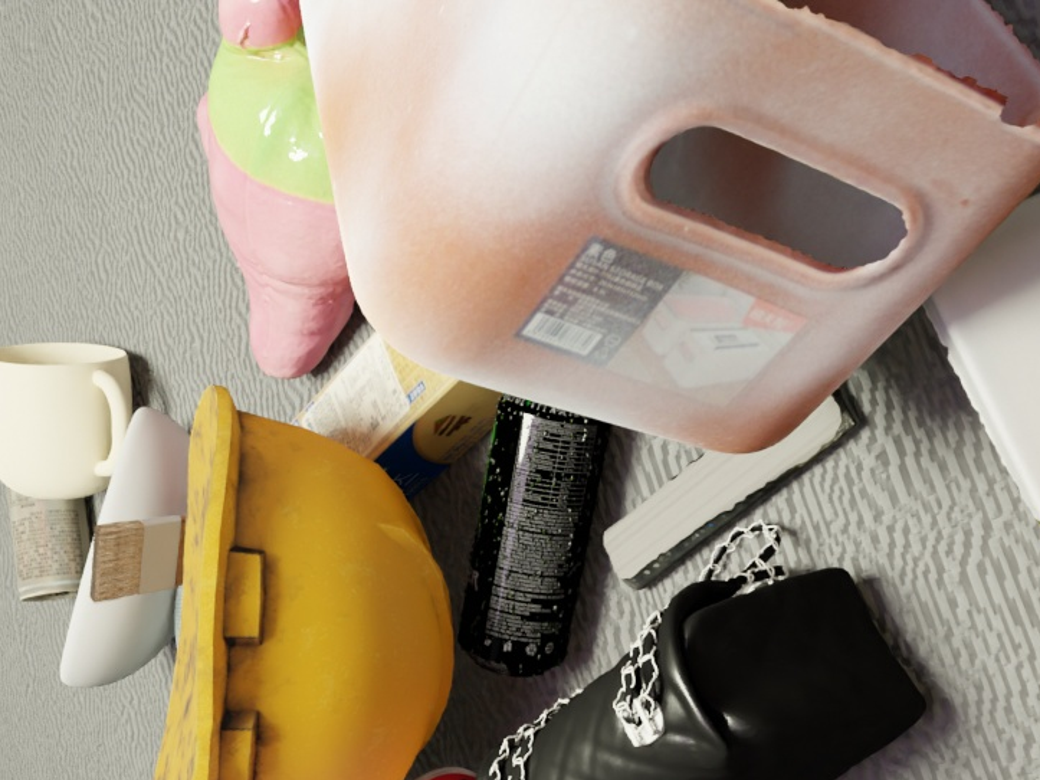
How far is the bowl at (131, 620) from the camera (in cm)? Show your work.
Edge pixels: (159, 410), (92, 687)
Physical span ~ 17.7 cm
Apparent span = sqrt((159 - 92)**2 + (687 - 410)**2) = 285 px
Focal length ~ 1320 px
Depth = focal length * physical span / apparent span = 1320 * 17.7 / 285 = 82.0 cm
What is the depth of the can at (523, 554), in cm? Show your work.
Edge pixels: (555, 410), (507, 675)
Physical span ~ 12.5 cm
Apparent span = sqrt((555 - 507)**2 + (675 - 410)**2) = 269 px
Depth = focal length * physical span / apparent span = 1320 * 12.5 / 269 = 61.3 cm
